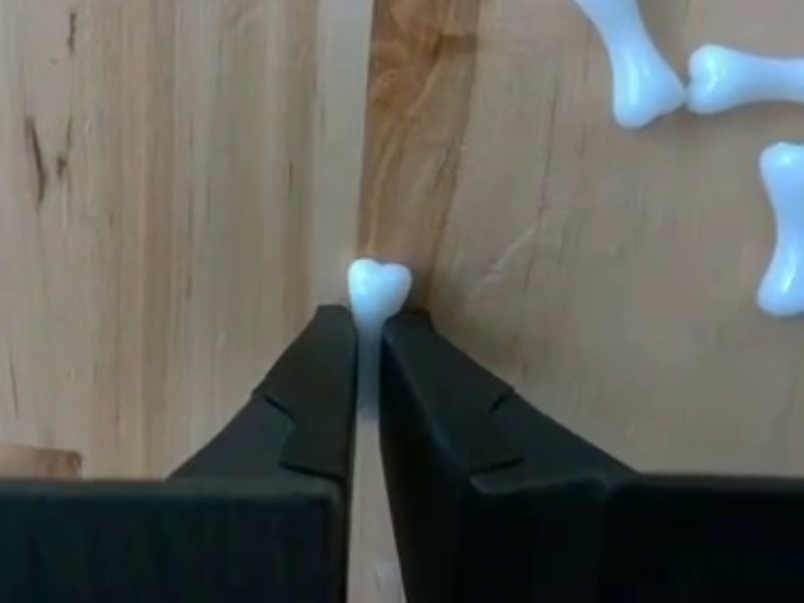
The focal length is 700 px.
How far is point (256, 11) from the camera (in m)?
0.10
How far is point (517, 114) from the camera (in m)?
0.10
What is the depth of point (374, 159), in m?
0.10
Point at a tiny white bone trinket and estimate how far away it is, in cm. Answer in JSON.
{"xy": [796, 164], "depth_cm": 9.3}
